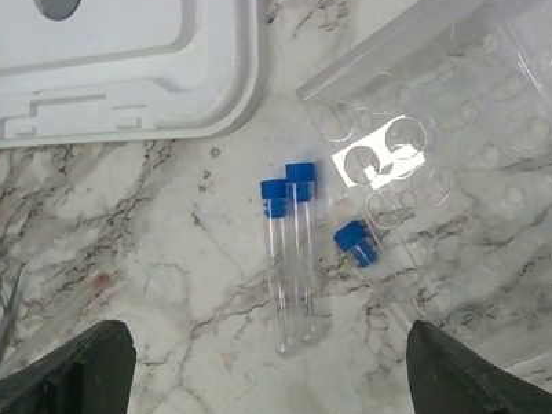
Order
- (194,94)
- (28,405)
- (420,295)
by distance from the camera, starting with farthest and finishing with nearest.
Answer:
(194,94)
(420,295)
(28,405)

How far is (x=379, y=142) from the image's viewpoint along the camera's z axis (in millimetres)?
256

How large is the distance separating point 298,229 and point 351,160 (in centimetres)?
4.1

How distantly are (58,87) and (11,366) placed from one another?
0.599ft

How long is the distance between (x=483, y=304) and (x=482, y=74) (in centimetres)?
9.2

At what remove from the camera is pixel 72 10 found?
0.308 metres

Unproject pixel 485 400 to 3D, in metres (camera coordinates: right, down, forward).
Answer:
(0.032, 0.030, 0.088)

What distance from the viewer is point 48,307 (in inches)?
14.18

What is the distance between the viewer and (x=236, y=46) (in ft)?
0.874

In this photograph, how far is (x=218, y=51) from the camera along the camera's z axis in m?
0.271

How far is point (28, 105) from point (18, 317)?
0.135 metres

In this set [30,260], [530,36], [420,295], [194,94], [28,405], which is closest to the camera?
[28,405]

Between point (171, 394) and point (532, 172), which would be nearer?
point (532, 172)

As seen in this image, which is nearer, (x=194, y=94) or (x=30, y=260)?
(x=194, y=94)

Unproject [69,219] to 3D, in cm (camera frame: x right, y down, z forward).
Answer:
(-11.8, 0.8, 34.4)

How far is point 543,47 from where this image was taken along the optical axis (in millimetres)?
224

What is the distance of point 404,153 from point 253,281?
96 millimetres

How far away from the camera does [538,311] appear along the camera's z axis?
0.232 meters

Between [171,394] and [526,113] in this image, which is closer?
[526,113]

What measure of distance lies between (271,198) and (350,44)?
0.243 feet

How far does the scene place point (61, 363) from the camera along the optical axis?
10.9 centimetres

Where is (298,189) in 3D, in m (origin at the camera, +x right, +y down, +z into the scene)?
(0.010, -0.007, 0.264)

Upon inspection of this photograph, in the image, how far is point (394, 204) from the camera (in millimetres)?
255
